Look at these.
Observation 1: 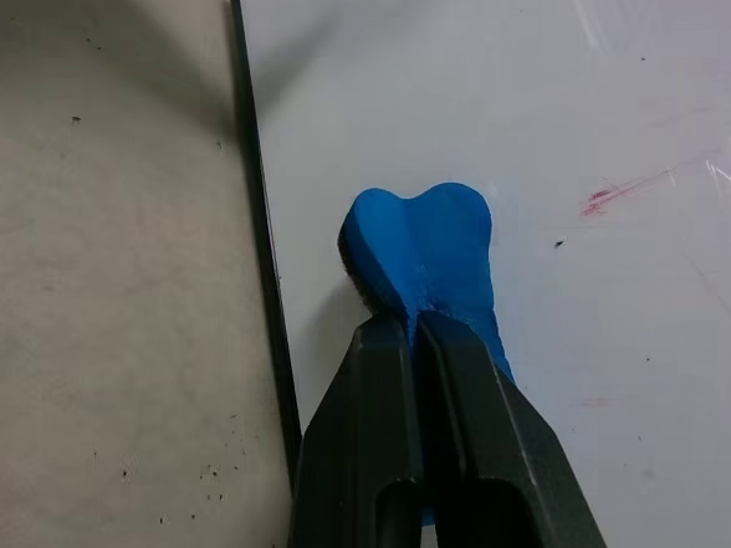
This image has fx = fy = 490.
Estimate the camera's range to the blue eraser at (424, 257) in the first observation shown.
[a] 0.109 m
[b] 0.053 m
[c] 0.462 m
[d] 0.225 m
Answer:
a
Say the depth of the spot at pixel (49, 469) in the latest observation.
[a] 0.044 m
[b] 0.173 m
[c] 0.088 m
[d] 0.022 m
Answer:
c
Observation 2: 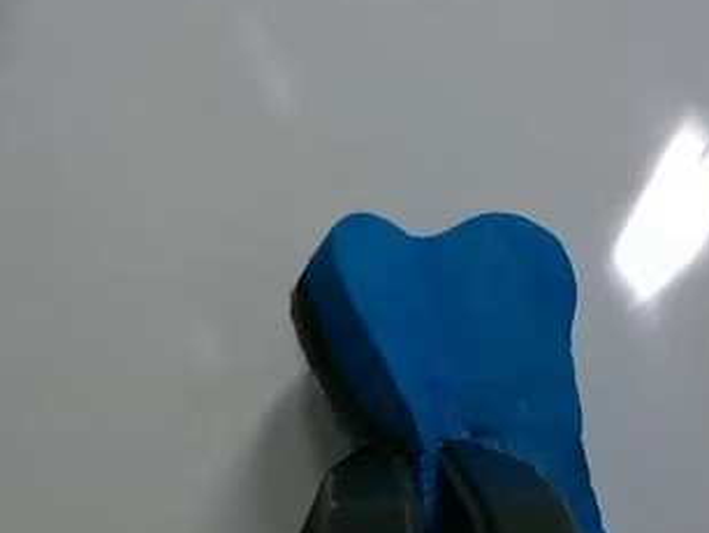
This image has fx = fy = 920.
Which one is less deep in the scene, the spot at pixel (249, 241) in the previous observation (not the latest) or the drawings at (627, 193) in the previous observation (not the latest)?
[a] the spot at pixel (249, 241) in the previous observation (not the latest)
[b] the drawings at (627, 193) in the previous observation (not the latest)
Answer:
b
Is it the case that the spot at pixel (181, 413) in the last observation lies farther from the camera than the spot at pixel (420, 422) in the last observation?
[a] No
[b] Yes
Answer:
b
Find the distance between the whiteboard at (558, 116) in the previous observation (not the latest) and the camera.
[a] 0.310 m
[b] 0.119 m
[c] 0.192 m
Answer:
b
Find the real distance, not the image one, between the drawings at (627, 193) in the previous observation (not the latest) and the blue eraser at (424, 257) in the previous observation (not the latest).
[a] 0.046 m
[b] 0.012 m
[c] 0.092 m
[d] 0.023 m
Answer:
a
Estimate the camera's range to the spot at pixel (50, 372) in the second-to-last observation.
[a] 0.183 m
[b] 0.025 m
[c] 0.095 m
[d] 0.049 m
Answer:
c
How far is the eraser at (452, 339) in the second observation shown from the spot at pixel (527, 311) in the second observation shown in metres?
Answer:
0.012 m
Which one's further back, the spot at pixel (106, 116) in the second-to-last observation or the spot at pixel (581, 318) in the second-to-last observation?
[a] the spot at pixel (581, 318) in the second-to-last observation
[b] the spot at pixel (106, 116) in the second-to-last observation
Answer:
b
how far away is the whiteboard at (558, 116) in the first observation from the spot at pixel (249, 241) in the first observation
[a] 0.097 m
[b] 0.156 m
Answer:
a
